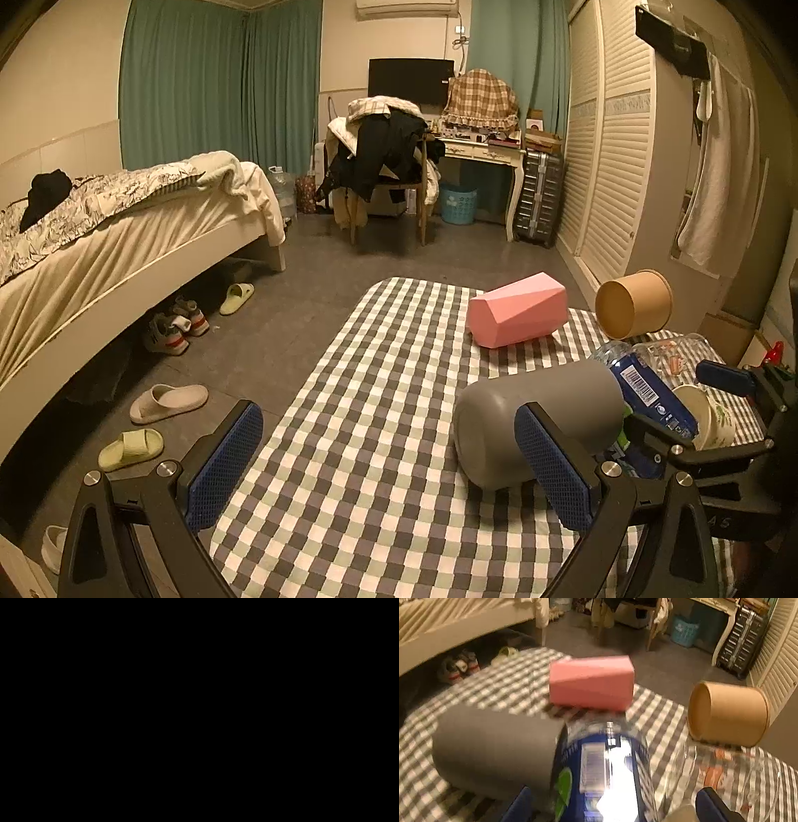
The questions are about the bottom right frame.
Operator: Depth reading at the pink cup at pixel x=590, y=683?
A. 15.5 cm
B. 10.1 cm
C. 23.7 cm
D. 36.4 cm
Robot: C.
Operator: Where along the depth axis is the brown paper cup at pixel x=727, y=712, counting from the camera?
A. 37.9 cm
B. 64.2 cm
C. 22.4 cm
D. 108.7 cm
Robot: C.
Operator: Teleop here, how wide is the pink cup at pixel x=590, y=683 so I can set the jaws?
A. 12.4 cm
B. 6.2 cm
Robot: B.
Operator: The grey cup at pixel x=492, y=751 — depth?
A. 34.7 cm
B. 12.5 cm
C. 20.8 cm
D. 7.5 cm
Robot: B.
